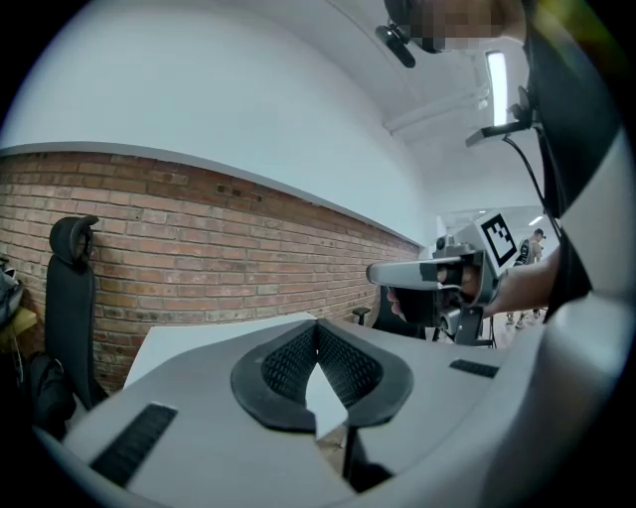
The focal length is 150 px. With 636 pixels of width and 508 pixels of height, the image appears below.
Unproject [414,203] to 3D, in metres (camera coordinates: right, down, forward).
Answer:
(1.502, -0.751, 2.043)

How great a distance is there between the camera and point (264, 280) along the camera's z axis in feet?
2.349

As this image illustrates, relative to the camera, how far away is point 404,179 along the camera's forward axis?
1773mm

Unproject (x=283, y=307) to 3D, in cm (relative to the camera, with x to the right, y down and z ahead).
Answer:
(-19.0, 30.3, 78.1)

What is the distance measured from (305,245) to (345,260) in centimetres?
38.4

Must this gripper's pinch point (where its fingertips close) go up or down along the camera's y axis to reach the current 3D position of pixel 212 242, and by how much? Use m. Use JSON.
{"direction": "up", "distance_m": 0.093}

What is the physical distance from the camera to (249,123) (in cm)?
49.5

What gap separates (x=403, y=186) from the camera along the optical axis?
1721 mm

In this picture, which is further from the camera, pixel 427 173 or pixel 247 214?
pixel 427 173

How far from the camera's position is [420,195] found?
239.9cm

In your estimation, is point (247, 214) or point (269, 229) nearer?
point (247, 214)

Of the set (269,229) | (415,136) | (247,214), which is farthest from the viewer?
(415,136)

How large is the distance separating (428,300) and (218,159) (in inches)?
27.82

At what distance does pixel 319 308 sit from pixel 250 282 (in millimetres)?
489

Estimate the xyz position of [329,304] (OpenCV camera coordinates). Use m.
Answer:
(0.077, 0.366, 1.012)

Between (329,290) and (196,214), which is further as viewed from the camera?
(329,290)

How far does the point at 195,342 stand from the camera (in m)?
0.392

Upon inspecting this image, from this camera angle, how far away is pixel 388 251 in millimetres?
1643

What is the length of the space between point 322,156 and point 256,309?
0.904 meters

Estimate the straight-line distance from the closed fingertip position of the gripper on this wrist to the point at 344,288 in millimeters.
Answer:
1050

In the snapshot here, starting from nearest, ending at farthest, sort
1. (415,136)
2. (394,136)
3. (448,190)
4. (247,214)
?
(247,214)
(394,136)
(415,136)
(448,190)

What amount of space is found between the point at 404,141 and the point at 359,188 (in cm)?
207.1

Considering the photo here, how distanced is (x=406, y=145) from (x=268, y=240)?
282.6cm

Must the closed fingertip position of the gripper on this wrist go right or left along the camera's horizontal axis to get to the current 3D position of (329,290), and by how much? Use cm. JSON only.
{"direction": "right", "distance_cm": 6.8}

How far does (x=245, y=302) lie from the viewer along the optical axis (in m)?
0.651

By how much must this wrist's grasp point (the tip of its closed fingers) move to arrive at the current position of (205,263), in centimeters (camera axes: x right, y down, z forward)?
(-48.0, -0.5, 42.8)

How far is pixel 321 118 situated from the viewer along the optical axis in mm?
770
